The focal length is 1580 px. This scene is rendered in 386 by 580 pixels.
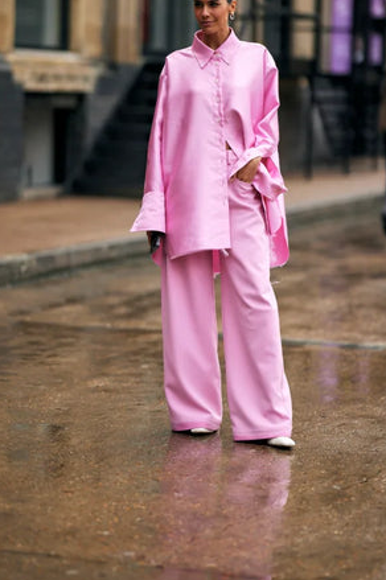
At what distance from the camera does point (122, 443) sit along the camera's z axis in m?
6.18

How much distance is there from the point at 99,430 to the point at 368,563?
6.68ft

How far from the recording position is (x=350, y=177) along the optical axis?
21720mm

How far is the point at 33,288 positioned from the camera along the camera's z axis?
1099 centimetres

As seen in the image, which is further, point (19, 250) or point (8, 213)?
point (8, 213)

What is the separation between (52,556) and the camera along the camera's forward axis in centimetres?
462

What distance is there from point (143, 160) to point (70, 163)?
89 centimetres

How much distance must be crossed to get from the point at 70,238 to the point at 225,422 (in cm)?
640

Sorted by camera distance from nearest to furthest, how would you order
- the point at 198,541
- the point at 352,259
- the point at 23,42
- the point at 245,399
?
1. the point at 198,541
2. the point at 245,399
3. the point at 352,259
4. the point at 23,42

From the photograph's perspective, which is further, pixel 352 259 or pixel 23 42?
pixel 23 42

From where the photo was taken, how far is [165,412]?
22.2 feet

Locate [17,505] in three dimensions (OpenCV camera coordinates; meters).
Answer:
(-0.57, 0.71, 5.21)

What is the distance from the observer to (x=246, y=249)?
610 cm

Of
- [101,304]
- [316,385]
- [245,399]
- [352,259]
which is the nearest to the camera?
[245,399]

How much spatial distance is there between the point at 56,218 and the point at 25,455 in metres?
8.89

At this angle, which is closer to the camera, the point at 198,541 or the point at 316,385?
the point at 198,541

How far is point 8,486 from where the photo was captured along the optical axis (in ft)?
17.9

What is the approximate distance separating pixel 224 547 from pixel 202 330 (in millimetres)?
1599

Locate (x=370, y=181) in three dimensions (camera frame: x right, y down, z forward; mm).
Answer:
(2368, -1443, 20954)

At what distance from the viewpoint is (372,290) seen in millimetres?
11101

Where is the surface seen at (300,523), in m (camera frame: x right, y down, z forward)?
(0.34, 0.75, 5.04)

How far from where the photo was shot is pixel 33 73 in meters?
17.0

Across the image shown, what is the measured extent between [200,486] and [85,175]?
42.3 ft
